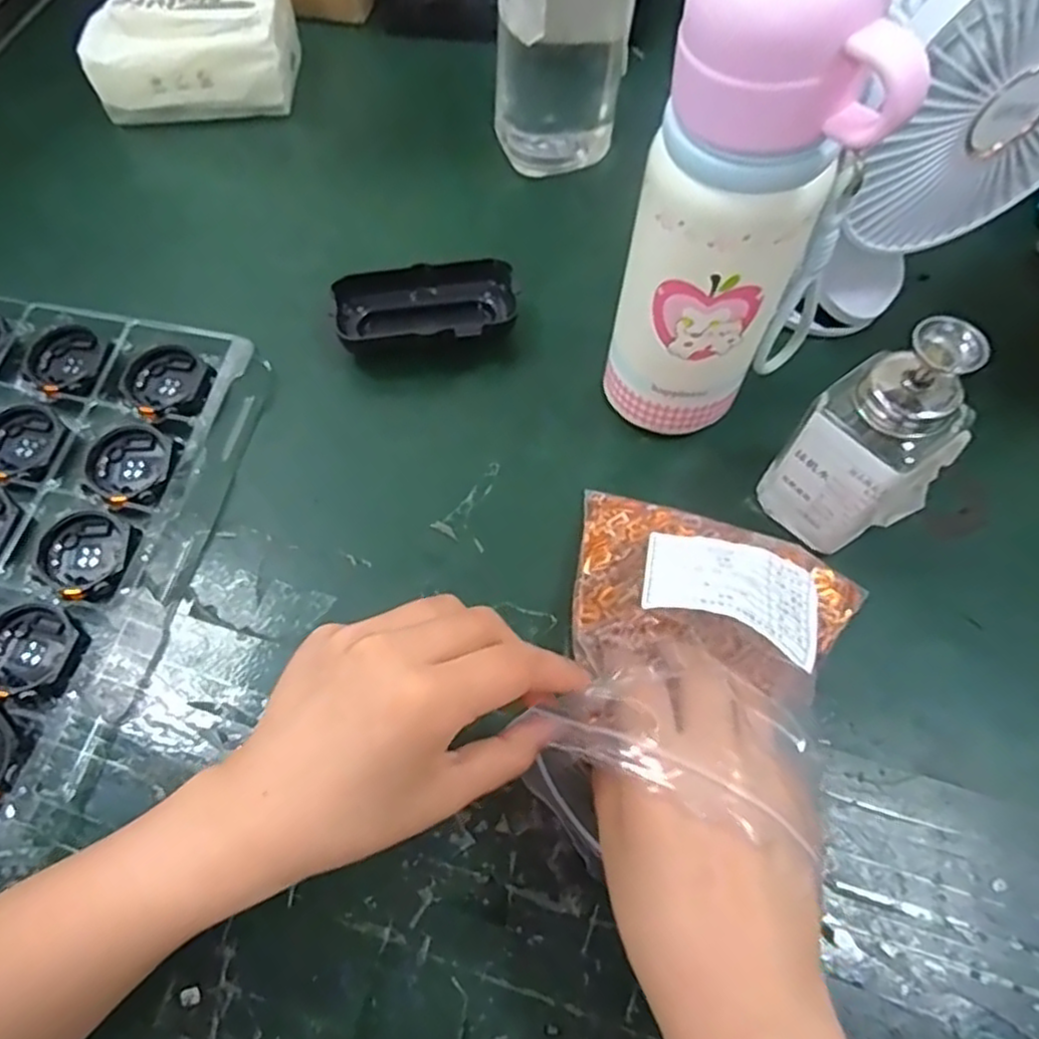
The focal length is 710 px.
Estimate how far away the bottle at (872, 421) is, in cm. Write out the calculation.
Opposite edges: (971, 323), (810, 550)
Real size ≈ 12.9 cm
Size in pixels = sqrt((971 - 810)^2 + (550 - 323)^2) = 278 px
Distance from the camera = focal length * real size / size in pixels = 710 * 12.9 / 278 = 32.9 cm
